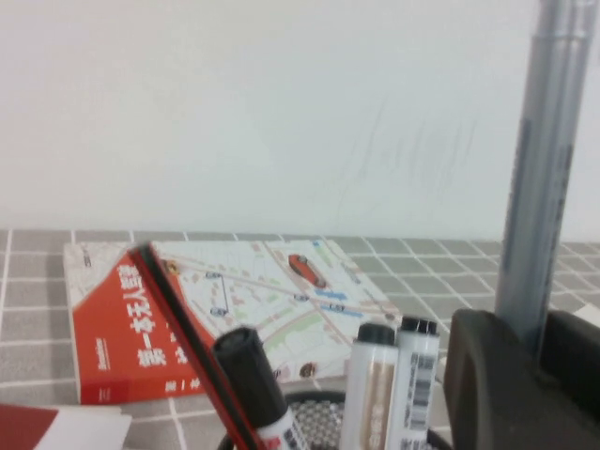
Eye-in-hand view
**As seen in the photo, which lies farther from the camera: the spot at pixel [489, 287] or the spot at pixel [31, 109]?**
spot at pixel [489, 287]

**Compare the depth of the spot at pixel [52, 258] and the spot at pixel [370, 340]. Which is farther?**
spot at pixel [52, 258]

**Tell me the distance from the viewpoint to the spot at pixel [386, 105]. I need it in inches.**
21.7

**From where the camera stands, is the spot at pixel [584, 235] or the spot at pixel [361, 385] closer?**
spot at pixel [361, 385]

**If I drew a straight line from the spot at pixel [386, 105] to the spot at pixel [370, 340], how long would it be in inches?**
15.4

